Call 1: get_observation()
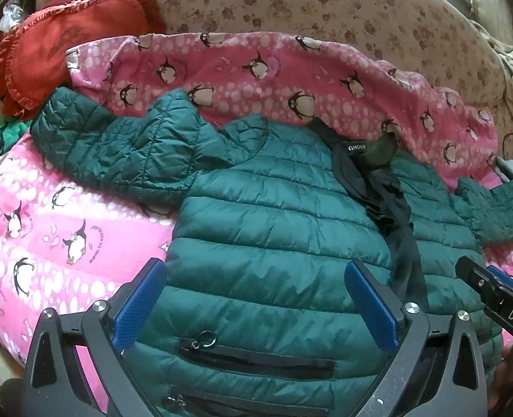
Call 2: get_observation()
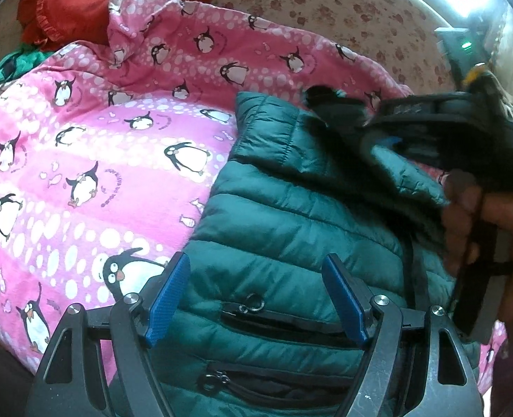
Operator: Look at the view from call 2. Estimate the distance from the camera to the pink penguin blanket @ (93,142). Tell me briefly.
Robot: About 0.180 metres.
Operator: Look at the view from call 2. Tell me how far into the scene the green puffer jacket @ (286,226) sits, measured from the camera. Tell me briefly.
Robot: Around 0.147 metres.
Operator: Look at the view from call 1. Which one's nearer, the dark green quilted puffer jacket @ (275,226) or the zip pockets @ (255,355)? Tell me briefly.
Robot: The zip pockets, I think.
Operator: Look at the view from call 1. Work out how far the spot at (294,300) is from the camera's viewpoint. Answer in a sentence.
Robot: It's roughly 0.134 metres from the lens.
